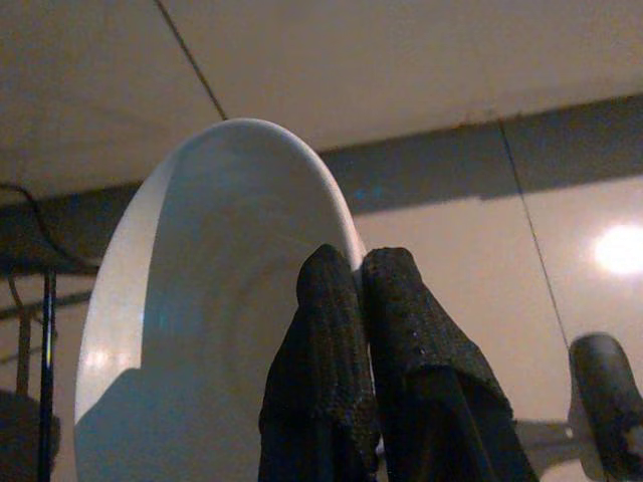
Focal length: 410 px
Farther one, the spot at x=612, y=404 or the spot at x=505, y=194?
The spot at x=505, y=194.
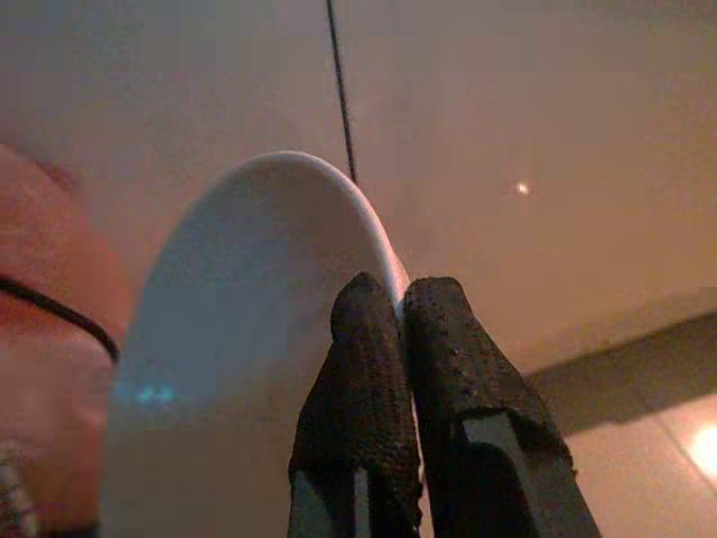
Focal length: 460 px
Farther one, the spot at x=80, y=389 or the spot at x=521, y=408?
The spot at x=80, y=389.
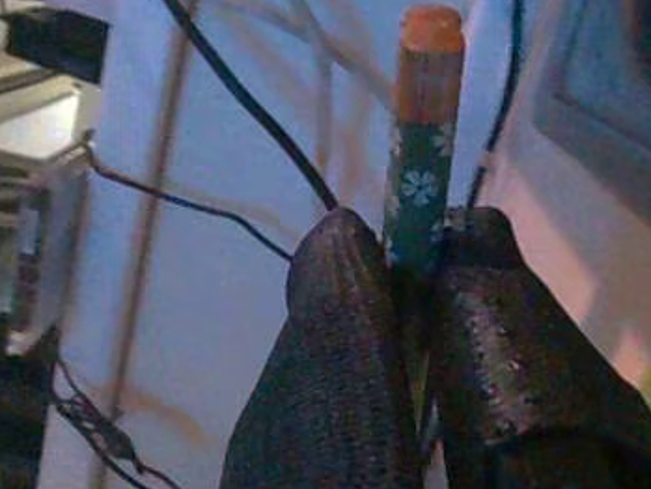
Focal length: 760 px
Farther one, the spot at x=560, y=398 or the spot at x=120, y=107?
The spot at x=120, y=107.
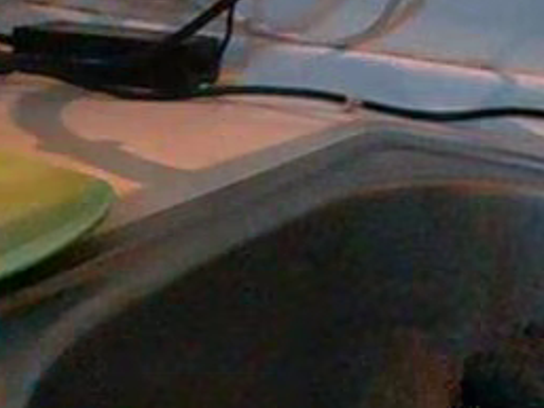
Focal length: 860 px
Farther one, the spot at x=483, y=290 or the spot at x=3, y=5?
The spot at x=3, y=5.
